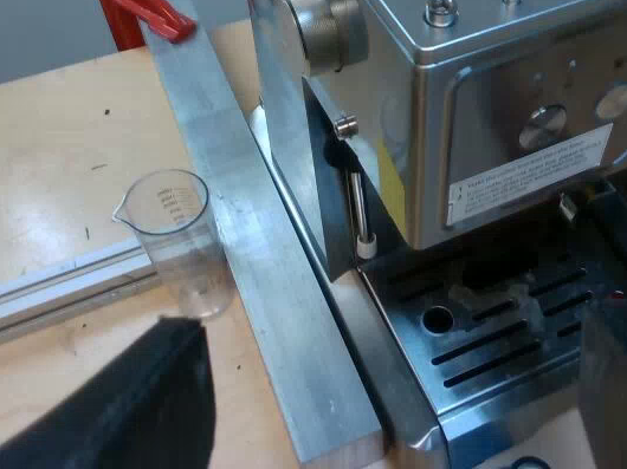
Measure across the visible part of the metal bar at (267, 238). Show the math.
Physical span ≈ 4.8 cm
Opposite edges: (227, 254), (293, 229)
Span in pixels = √((293 - 227)² + (254 - 229)²) = 71 px
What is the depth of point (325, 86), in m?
0.325
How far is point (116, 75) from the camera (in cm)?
68.2
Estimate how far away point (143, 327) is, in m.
0.518
